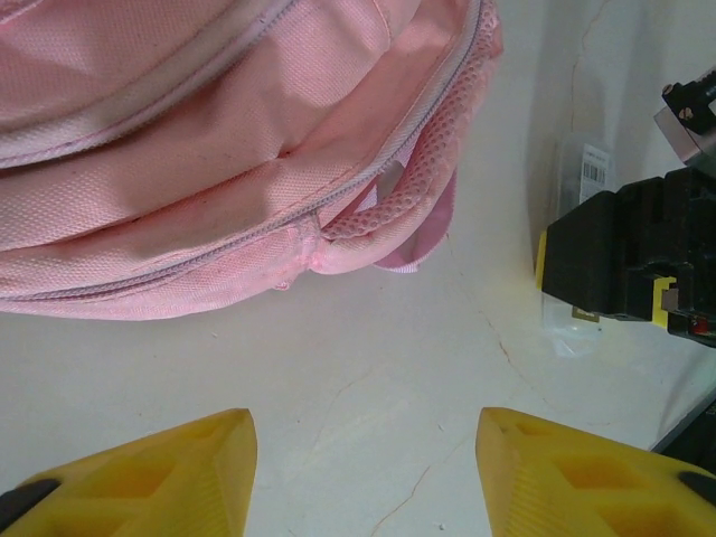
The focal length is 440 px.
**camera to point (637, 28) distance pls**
34.1 cm

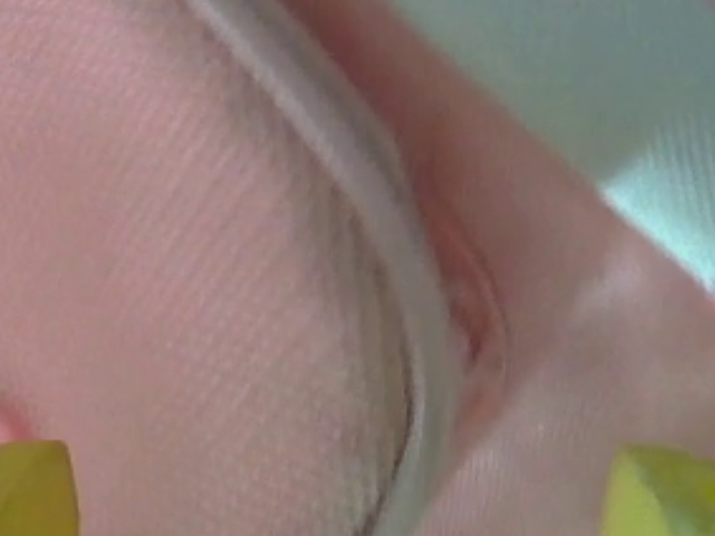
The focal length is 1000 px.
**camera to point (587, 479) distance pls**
12.0 cm

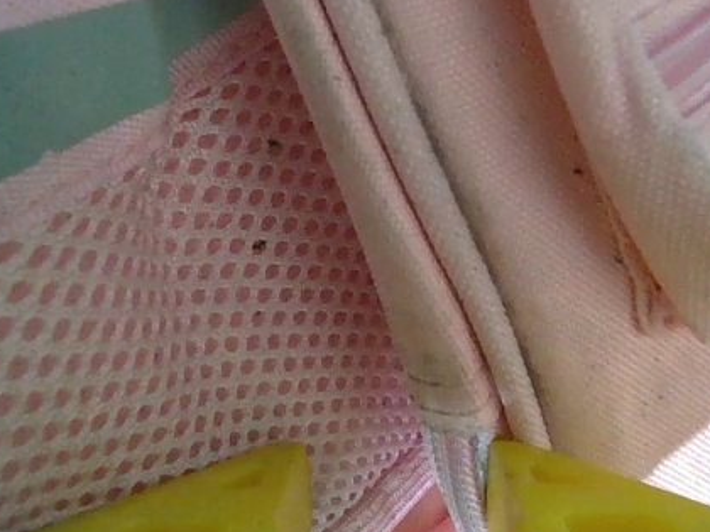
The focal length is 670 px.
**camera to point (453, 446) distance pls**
8.4 cm

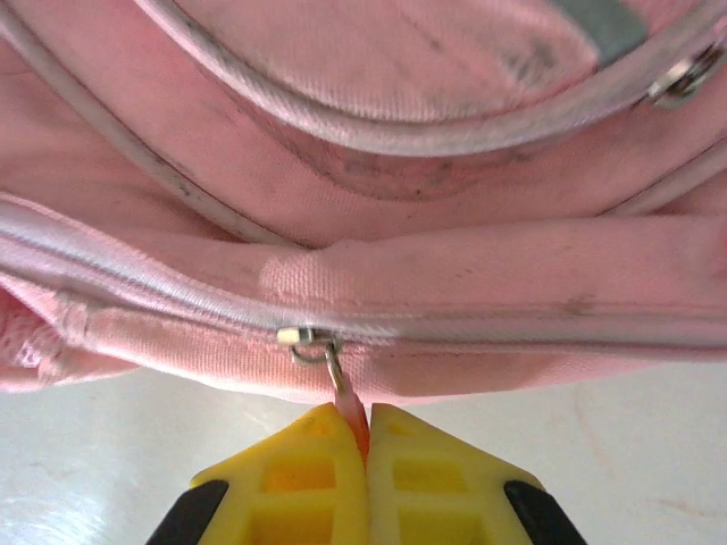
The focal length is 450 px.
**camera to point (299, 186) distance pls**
12.1 cm

